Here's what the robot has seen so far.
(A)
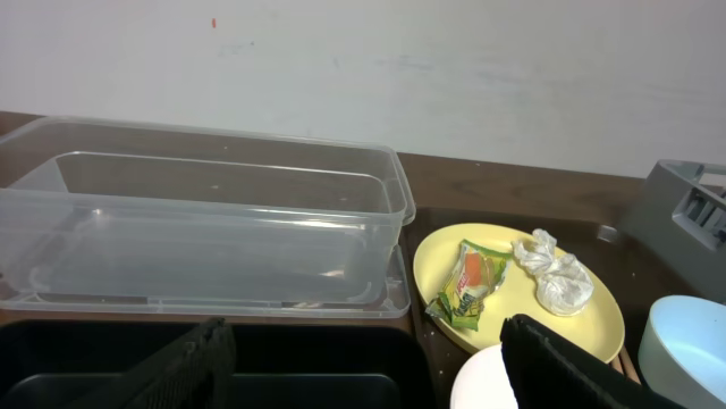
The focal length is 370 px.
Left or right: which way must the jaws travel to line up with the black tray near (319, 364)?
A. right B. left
B
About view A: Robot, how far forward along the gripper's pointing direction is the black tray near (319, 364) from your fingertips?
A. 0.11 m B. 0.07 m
A
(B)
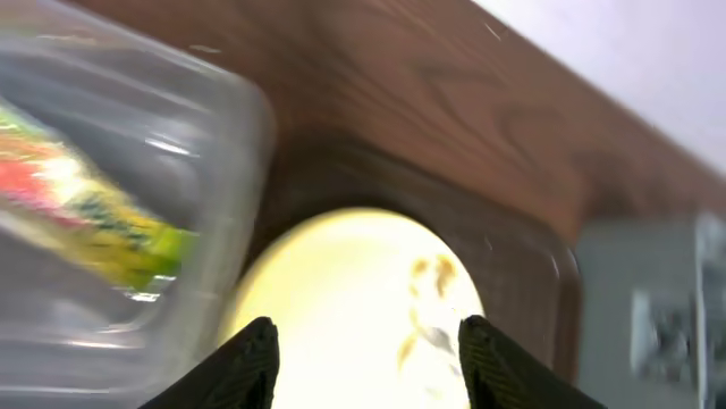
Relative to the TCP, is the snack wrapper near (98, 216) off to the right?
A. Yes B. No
B
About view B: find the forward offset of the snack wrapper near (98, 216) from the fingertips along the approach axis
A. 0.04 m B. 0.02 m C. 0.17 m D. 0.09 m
D
